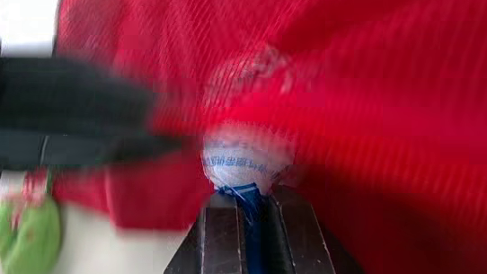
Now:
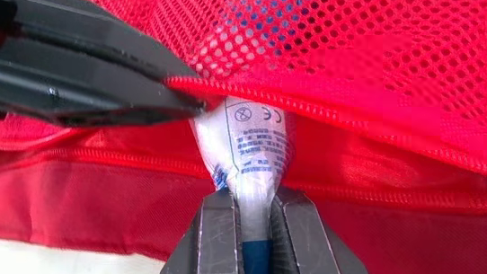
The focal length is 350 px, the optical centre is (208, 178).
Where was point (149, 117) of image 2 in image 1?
moved
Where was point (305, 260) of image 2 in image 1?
on the gripper
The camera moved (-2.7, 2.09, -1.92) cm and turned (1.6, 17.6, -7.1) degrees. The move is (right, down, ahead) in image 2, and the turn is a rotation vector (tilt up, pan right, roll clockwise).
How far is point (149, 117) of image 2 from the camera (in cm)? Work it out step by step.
Same point in image 1: it moved, so can't triangulate
Depth: about 10.0 cm
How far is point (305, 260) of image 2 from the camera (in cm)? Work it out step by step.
Same point in image 1: it moves with the camera, so can't triangulate
Depth: about 6.4 cm
